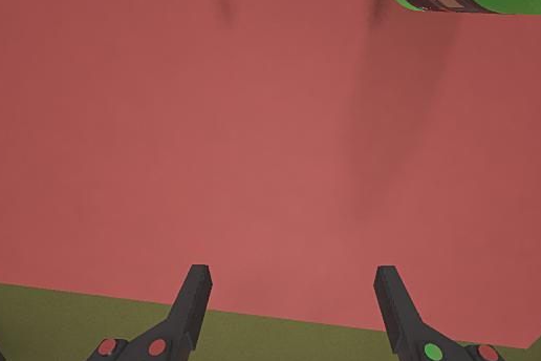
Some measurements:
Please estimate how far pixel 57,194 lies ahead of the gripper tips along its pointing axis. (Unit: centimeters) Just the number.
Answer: 10.7
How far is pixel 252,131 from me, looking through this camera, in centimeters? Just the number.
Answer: 19.4
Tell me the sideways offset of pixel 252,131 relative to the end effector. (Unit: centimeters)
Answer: 2.7 left
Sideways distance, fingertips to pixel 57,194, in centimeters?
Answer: 19.0 left
